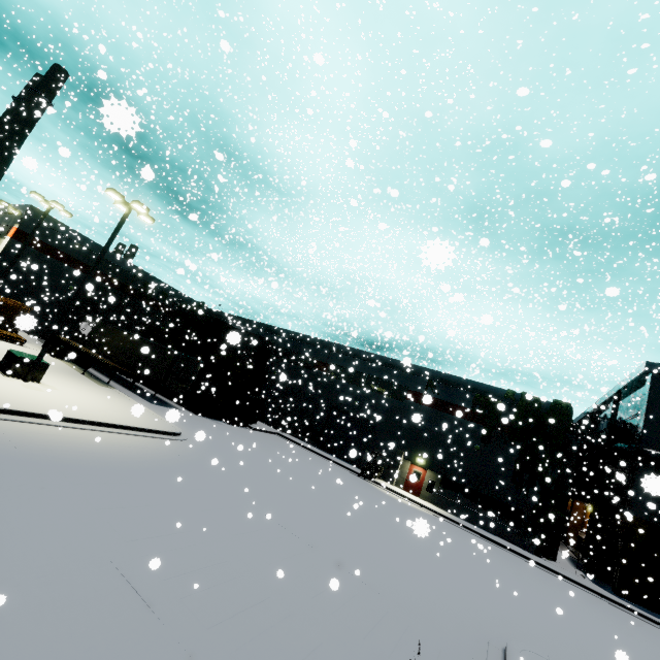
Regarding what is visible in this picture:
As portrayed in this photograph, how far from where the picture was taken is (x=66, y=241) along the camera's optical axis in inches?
1298

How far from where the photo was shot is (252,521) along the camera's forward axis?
10.8m

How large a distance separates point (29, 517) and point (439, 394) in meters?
28.4

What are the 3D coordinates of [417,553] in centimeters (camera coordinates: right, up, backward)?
(377, -966, -1427)

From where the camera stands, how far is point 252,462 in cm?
1833

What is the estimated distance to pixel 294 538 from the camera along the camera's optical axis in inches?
424

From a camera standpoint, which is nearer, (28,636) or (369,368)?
(28,636)

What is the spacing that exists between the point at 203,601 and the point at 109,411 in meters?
12.6

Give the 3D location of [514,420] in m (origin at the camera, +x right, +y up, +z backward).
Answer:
(14.79, -7.25, -26.52)

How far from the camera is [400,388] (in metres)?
31.9

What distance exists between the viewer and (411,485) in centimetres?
2830

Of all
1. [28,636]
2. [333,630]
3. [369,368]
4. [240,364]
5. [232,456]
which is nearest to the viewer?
[28,636]

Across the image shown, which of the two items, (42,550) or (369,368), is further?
(369,368)

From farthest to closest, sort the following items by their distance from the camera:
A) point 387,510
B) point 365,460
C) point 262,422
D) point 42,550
1. point 262,422
2. point 365,460
3. point 387,510
4. point 42,550

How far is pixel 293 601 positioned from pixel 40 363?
16.1 meters

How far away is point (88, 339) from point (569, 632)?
37370 mm

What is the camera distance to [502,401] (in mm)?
27672

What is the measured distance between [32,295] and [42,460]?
3117cm

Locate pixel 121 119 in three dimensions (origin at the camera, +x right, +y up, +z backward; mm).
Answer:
(-801, 809, -1266)

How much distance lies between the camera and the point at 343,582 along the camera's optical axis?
925 cm

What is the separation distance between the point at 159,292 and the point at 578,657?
4576cm

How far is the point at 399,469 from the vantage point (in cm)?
2914

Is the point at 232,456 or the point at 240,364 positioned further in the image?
the point at 240,364
